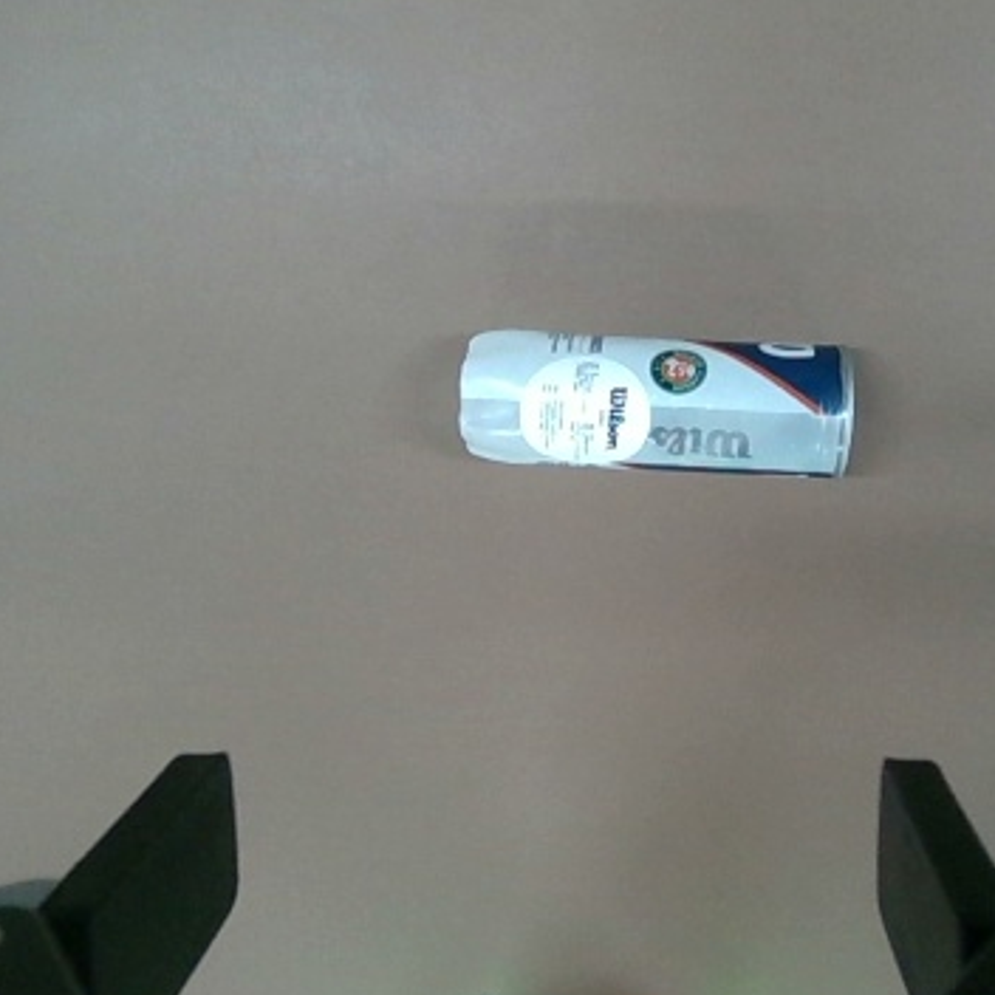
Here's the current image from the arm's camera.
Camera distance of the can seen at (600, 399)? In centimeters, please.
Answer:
Roughly 57.5cm.
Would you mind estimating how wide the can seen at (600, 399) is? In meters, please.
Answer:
Approximately 0.069m.
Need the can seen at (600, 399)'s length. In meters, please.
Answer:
0.205m, roughly.
